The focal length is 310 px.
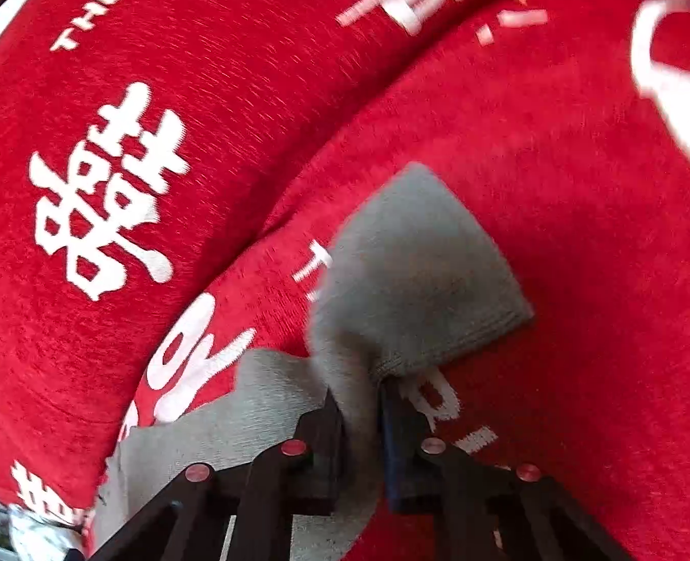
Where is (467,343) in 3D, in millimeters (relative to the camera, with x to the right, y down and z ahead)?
(43, 22, 104)

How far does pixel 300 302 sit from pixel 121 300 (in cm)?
19.2

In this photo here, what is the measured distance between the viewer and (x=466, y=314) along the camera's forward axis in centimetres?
10.3

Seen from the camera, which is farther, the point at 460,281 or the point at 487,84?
the point at 487,84

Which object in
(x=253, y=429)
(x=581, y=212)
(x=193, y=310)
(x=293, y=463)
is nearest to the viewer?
(x=293, y=463)

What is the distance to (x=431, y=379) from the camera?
112 millimetres

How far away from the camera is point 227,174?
0.227 meters

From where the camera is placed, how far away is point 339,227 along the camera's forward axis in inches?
8.18

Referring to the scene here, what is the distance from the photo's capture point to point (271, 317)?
200 mm

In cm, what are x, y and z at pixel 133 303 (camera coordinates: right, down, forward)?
(-20.3, 1.8, 25.2)

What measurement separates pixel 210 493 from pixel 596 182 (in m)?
0.165

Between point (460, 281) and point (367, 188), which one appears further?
point (367, 188)

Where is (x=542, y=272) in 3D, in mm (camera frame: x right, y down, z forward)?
(73, -4, 100)

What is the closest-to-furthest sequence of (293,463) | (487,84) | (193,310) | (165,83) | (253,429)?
(293,463)
(253,429)
(487,84)
(165,83)
(193,310)

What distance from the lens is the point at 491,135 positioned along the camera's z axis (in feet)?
0.457

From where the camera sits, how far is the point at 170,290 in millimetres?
264

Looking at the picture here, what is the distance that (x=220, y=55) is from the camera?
0.189 metres

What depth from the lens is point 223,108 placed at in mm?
205

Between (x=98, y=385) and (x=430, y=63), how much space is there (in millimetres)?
473

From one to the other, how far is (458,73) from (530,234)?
0.142m

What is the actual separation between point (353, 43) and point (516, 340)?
235 millimetres

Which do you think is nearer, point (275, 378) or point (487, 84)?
point (275, 378)

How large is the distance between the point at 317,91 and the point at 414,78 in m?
0.074
